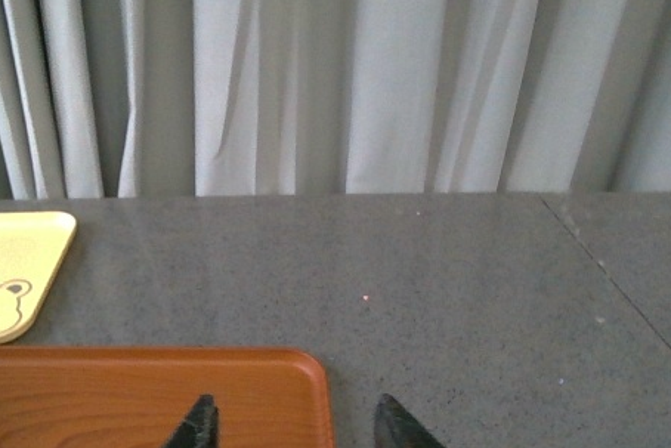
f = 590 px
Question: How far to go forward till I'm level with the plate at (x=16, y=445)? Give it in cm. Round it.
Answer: ~21 centimeters.

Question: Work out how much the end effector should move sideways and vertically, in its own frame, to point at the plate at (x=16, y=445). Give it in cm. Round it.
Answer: Left by 17 centimeters, then down by 23 centimeters.

